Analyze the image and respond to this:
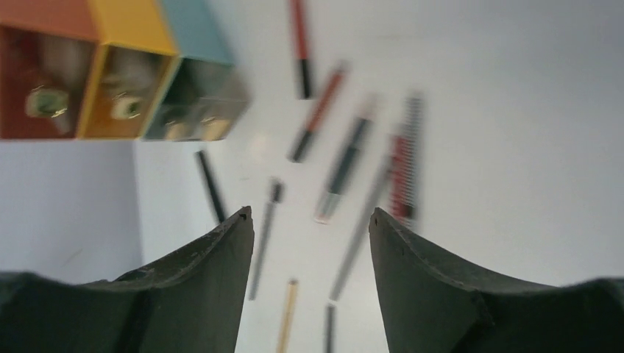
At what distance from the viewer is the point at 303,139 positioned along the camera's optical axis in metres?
0.323

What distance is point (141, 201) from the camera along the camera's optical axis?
67.9cm

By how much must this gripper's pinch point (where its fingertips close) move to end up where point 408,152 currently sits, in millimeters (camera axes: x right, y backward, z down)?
(75, -98, -36)

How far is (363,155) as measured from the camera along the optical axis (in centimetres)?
28.5

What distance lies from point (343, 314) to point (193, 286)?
0.276 meters

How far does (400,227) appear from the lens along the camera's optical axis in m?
0.117

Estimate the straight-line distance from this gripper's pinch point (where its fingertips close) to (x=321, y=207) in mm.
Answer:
177

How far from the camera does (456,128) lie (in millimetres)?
229

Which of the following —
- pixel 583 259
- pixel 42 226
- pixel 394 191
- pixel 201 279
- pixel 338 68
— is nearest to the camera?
pixel 201 279

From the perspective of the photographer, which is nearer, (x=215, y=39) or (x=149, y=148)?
(x=215, y=39)

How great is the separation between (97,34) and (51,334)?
34.1 cm

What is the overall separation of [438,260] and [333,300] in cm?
26.3

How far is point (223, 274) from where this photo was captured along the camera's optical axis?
9.9 centimetres

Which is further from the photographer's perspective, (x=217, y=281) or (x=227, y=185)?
(x=227, y=185)

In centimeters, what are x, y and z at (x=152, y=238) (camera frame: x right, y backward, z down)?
(-33.7, -65.6, 12.9)

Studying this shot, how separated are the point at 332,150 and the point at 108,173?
60.7 cm

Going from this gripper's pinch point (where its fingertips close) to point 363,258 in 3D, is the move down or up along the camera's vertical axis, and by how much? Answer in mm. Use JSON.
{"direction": "down", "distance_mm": 59}

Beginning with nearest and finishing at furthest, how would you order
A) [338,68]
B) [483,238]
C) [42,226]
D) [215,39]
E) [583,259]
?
[583,259] < [483,238] < [338,68] < [215,39] < [42,226]

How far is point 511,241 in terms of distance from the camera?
8.33 inches

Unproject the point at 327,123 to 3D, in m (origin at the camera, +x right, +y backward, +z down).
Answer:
(0.013, -0.310, -0.051)

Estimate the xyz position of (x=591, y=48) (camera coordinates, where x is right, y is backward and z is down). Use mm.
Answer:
(155, -175, -71)

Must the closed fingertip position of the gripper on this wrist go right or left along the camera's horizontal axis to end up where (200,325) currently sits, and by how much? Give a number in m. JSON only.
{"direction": "left", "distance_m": 0.027}

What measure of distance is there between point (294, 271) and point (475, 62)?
0.897ft

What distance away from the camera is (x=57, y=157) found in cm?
62.3

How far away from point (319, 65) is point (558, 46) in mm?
189

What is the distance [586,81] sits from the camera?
0.585ft

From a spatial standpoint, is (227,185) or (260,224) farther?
(227,185)
